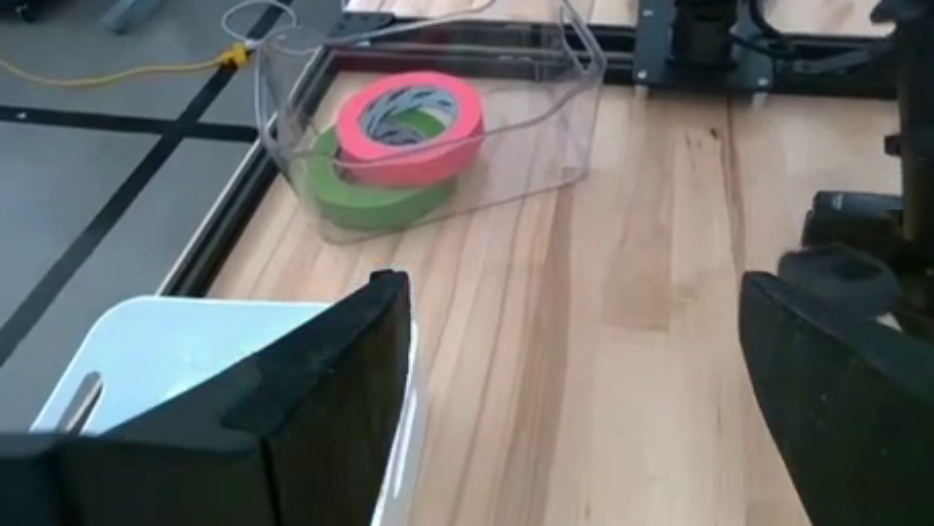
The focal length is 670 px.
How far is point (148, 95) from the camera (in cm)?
212.4
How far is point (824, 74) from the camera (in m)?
0.599
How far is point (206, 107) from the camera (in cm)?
205.0
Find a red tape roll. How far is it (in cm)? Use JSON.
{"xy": [395, 165], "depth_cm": 50.9}
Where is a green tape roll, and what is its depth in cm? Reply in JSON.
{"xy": [366, 208], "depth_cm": 51.5}
